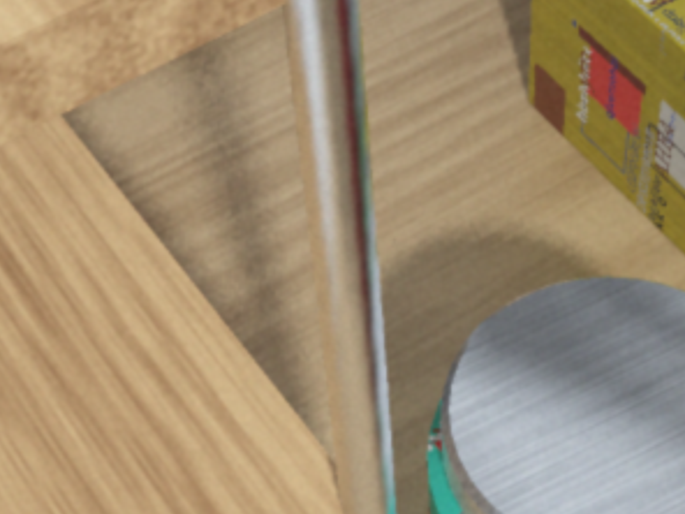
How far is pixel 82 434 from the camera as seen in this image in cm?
35.9

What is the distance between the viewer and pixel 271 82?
26.03 inches

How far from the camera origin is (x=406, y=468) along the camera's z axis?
21.56 inches

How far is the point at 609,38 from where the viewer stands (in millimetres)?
569

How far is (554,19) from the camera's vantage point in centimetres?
59.7

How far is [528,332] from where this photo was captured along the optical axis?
40.6 centimetres
